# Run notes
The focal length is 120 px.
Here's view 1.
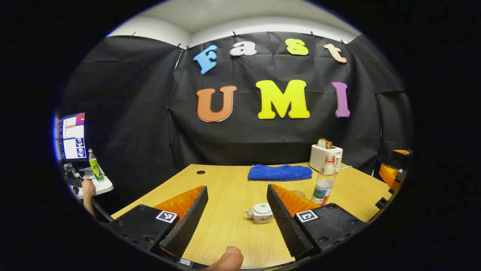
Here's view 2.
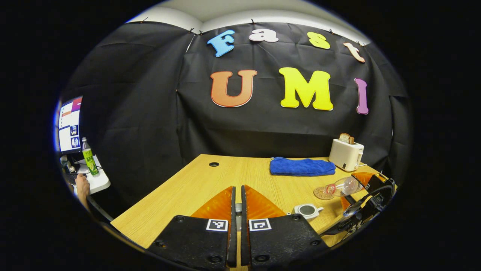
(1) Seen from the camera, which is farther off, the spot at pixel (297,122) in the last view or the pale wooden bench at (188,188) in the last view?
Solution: Of the spot at pixel (297,122) in the last view and the pale wooden bench at (188,188) in the last view, the one sitting further away is the spot at pixel (297,122) in the last view.
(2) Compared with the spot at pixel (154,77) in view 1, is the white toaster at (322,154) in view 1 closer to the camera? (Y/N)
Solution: Y
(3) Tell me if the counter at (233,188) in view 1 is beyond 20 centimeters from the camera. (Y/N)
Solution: Y
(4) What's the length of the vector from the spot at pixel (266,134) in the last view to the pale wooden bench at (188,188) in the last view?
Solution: Going straight from the spot at pixel (266,134) in the last view to the pale wooden bench at (188,188) in the last view covers 51 centimeters.
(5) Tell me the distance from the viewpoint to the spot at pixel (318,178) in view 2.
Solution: The spot at pixel (318,178) in view 2 has a depth from the camera of 42 centimeters.
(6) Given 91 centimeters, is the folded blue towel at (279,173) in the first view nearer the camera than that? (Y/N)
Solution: Y
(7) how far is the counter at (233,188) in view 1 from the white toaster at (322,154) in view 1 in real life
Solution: The estimated distance from the counter at (233,188) in view 1 to the white toaster at (322,154) in view 1 is 49 centimeters.
